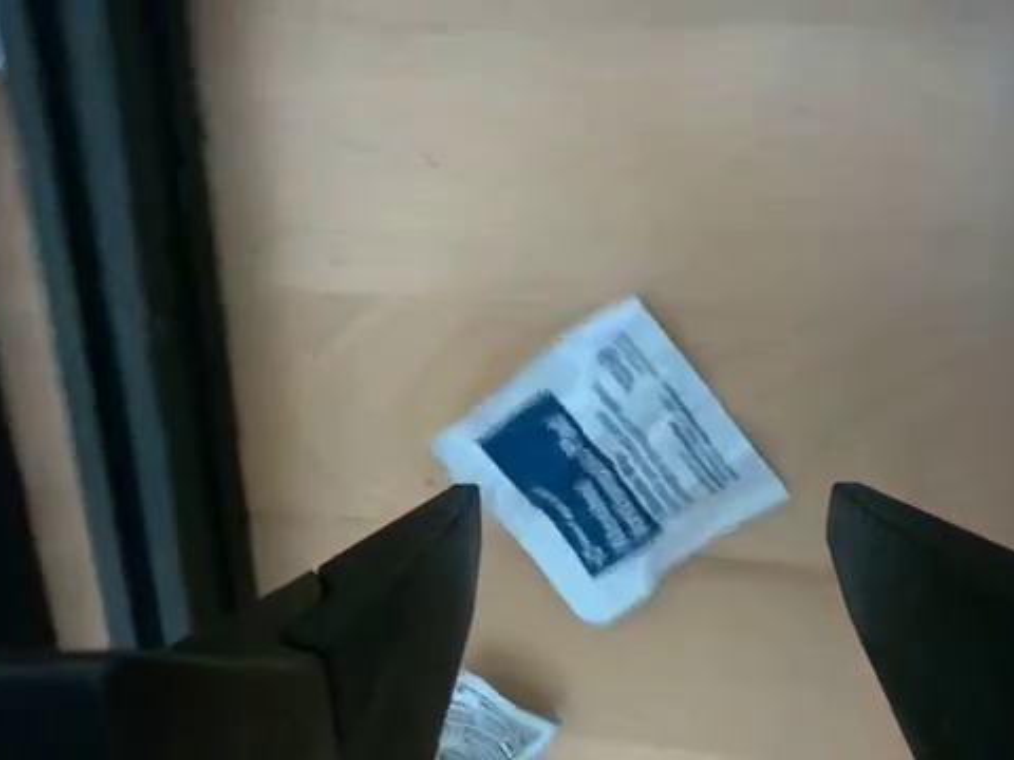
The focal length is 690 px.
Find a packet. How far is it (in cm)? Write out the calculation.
Location: (605, 452)
Edge pixels: (527, 365), (679, 560)
Size in the image = sqrt((679 - 527)^2 + (560 - 365)^2) = 247 px
Real size: about 4.6 cm
Depth = focal length * real size / size in the image = 690 * 4.6 / 247 = 12.9 cm
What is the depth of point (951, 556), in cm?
7.6
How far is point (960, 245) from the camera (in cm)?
10.8
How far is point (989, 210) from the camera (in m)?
0.11
